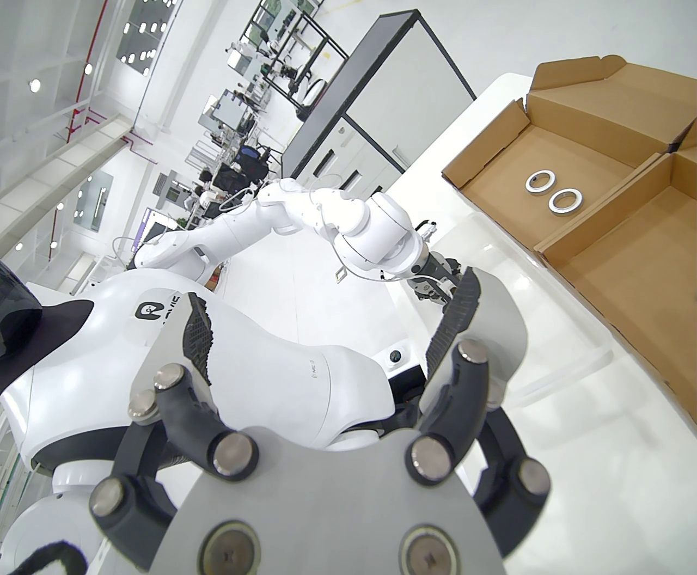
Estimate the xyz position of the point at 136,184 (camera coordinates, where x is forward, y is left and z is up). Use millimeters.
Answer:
(5071, 3861, 1801)

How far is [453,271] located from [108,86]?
21.794 ft

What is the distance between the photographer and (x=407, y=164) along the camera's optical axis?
3.365 feet

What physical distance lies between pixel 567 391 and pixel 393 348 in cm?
73.9

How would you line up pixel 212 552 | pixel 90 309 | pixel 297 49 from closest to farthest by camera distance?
pixel 212 552, pixel 90 309, pixel 297 49

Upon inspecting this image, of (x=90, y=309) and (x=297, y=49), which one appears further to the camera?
(x=297, y=49)

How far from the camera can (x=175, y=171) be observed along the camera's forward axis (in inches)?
201.01

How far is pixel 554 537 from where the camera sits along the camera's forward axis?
286 mm

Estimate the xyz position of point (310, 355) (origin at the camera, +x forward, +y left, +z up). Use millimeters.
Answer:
(550, 50, -168)

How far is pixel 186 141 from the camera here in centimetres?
480.3

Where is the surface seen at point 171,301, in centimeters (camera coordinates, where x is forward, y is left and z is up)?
(37.3, 23.1, -3.8)

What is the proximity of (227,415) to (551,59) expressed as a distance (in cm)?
222.3

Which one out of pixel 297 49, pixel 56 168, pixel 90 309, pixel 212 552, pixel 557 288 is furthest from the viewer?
pixel 56 168

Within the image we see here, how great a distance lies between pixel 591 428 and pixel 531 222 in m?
0.347

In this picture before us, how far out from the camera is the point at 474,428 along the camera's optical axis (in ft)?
0.195

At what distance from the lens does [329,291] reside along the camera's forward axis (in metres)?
2.284

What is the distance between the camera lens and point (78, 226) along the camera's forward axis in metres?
5.041

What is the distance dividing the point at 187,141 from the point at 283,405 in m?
5.784

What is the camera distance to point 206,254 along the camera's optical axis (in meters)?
0.549

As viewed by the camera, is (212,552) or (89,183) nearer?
(212,552)

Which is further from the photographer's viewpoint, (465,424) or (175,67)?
(175,67)

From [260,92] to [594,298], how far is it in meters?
4.914

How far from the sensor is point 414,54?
2.660 feet
